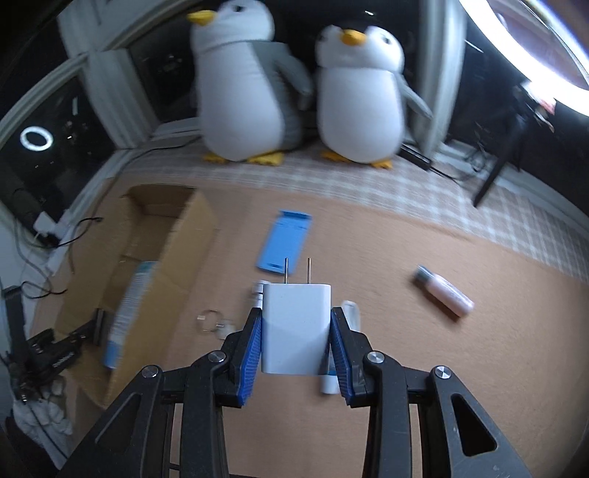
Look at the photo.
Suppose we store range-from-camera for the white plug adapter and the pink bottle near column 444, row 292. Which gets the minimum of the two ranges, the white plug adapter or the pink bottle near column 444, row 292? the white plug adapter
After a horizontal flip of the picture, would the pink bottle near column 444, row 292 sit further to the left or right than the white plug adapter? left
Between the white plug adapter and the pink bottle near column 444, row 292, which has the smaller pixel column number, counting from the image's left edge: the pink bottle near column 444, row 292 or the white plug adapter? the white plug adapter
